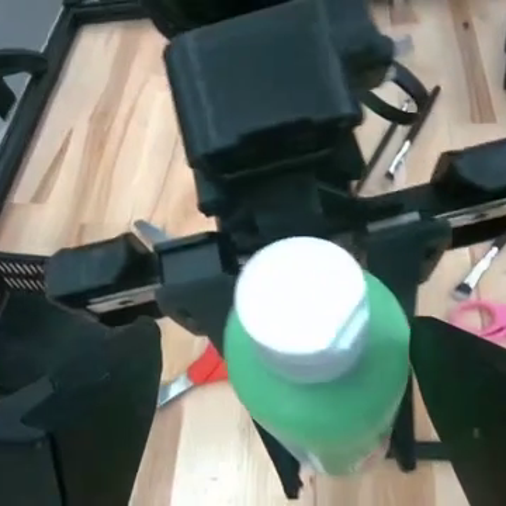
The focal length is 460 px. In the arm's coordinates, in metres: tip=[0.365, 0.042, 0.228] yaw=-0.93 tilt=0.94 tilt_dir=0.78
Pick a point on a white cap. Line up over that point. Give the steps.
White cap: at (301, 305)
Where the gripper would land: (295, 336)
Error right in the picture ~ 0.003 m
Error up in the picture ~ -0.003 m
Picture right, in the arm's axes = (cos(yaw), sin(yaw)) = (cos(-0.93), sin(-0.93)) = (0.598, -0.802)
Picture up, in the arm's axes = (-sin(yaw), cos(yaw)) = (0.802, 0.598)
Move = error right * picture right + error up * picture up = 0.003 * (0.598, -0.802) + (-0.003) * (0.802, 0.598) = (-0.001, -0.004) m
Target = tip + move = (0.365, 0.042) + (-0.001, -0.004) = (0.364, 0.038) m
Distance to move = sqrt((-0.001)**2 + (-0.004)**2) = 0.004 m
Lined up before the move (within 0.02 m)? 0.004 < 0.02, so yes
